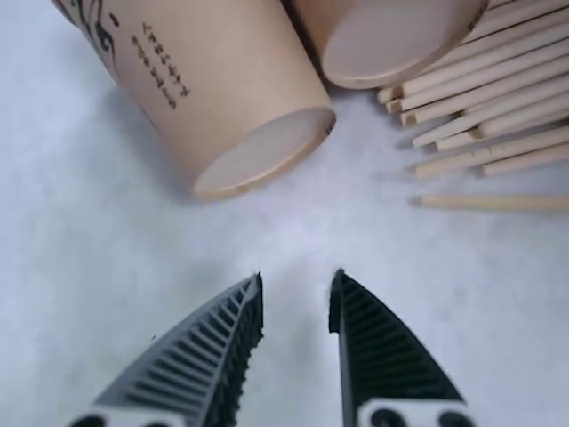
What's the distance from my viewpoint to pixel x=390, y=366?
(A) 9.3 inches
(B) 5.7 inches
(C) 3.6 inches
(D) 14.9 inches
(C) 3.6 inches
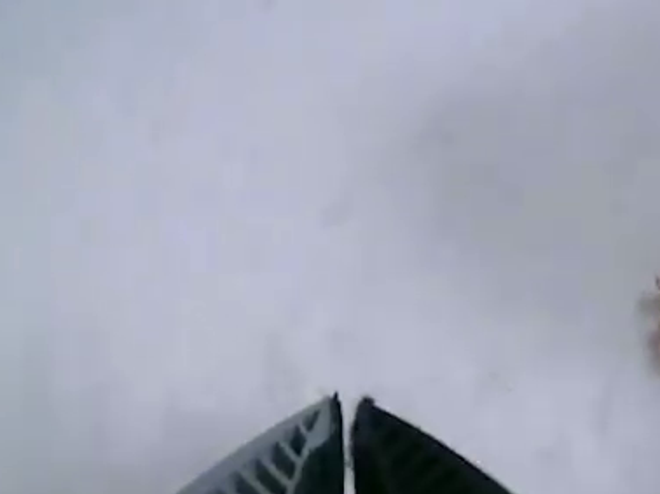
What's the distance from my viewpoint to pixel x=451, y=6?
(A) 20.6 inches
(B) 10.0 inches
(B) 10.0 inches
